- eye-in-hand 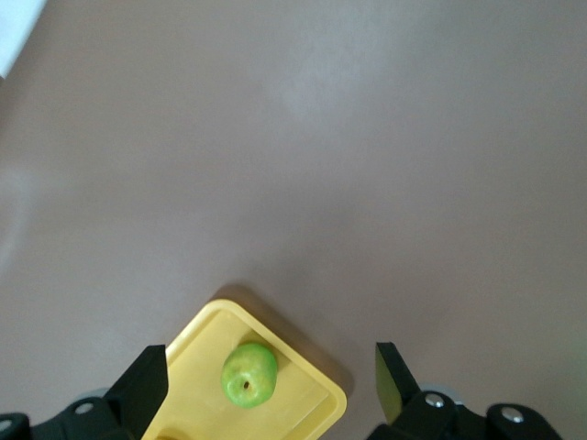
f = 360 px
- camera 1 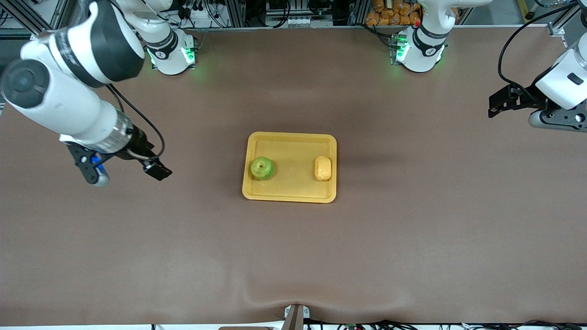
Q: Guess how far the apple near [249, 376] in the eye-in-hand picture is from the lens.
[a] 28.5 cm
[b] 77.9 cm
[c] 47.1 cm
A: c
